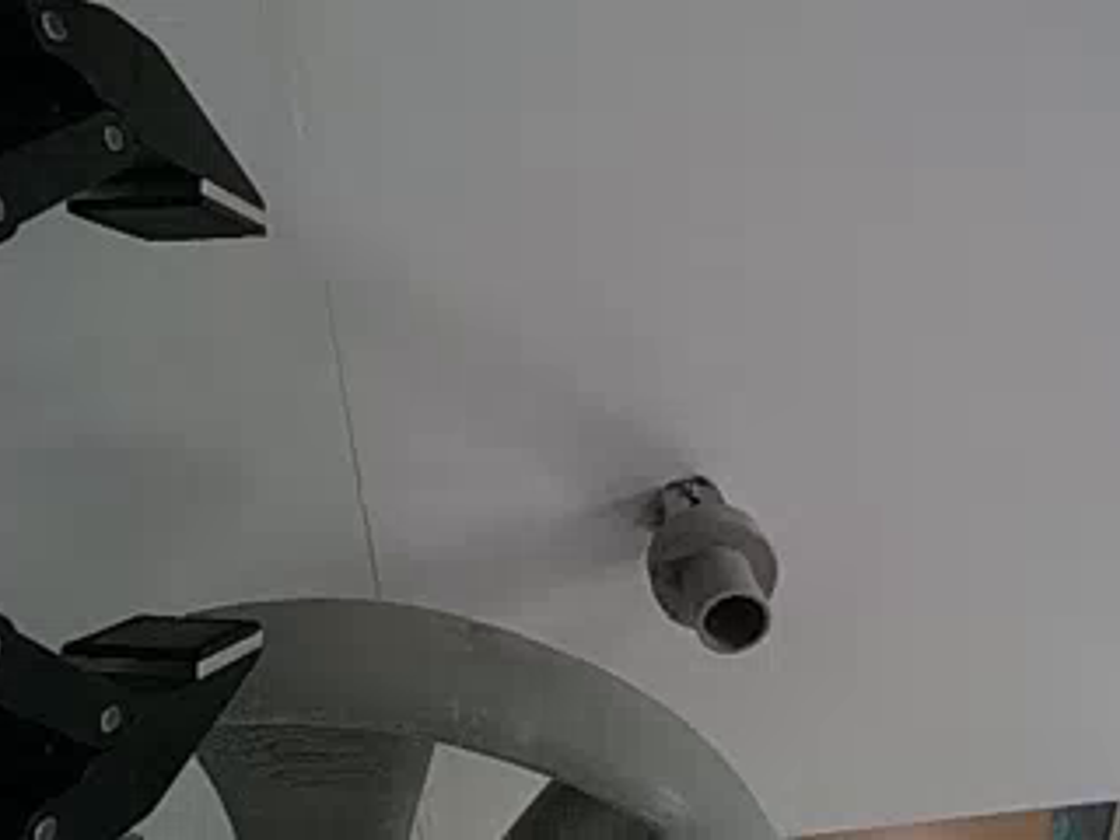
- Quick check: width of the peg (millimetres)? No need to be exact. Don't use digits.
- sixty-seven millimetres
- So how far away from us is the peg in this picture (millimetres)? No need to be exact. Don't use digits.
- three hundred seventy-seven millimetres
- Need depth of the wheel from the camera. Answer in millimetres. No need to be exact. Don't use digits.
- one hundred ninety-three millimetres
